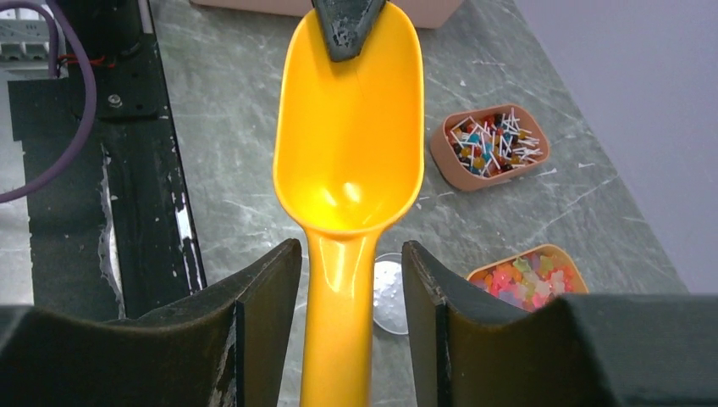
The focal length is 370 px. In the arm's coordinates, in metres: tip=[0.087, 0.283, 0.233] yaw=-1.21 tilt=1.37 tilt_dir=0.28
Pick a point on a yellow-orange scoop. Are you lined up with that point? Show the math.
Yellow-orange scoop: pixel (350, 127)
Spot straight below the gripper: (351, 247)
Offset right in the image ≈ -0.003 m
Offset up in the image ≈ 0.061 m
Image right, in the arm's axes = (cos(yaw), sin(yaw)) = (cos(-1.21), sin(-1.21)) = (0.353, -0.936)
Image up, in the arm's axes = (-sin(yaw), cos(yaw)) = (0.936, 0.353)
Move = offset right * image right + offset up * image up = -0.003 * (0.353, -0.936) + 0.061 * (0.936, 0.353) = (0.056, 0.024) m
Goal = tip + move = (0.087, 0.283) + (0.056, 0.024) = (0.143, 0.307) m
Distance to move = sqrt(0.056^2 + 0.024^2) = 0.061 m
Lined up (within 0.02 m)? 0.061 >= 0.02, so no
